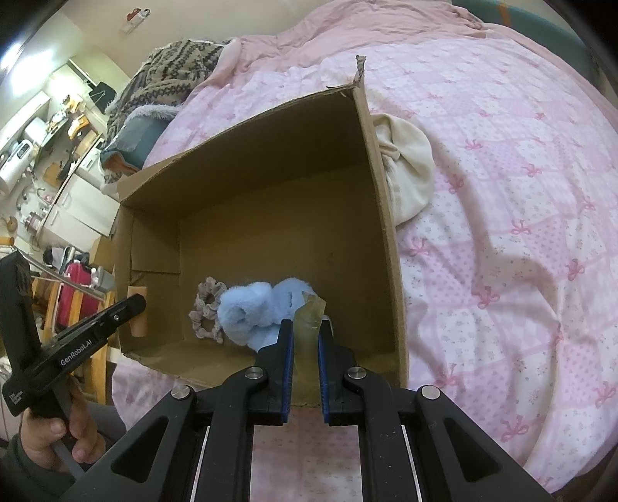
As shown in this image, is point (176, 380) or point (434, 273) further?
point (176, 380)

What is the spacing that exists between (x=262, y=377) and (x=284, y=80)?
0.78 m

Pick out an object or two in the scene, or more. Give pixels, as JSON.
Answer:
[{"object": "yellowish sponge", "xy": [308, 320]}]

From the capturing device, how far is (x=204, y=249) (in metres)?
0.28

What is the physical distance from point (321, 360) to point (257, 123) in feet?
0.51

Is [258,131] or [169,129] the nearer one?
[258,131]

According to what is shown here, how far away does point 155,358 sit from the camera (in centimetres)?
19.9

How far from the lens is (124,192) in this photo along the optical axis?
8.82 inches

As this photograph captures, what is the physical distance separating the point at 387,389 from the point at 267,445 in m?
0.19

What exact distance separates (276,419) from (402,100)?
0.43m

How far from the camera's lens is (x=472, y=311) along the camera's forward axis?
178 millimetres

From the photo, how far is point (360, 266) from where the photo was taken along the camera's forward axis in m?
0.21

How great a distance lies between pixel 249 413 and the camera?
0.212 feet

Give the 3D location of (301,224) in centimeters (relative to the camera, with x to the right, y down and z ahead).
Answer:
(-0.6, -4.2, 23.3)

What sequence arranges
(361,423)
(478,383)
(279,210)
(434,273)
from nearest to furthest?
1. (361,423)
2. (478,383)
3. (434,273)
4. (279,210)

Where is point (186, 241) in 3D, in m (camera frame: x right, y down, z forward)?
(-0.169, -0.036, 0.301)

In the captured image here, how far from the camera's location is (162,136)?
473 mm

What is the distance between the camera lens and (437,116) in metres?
0.26
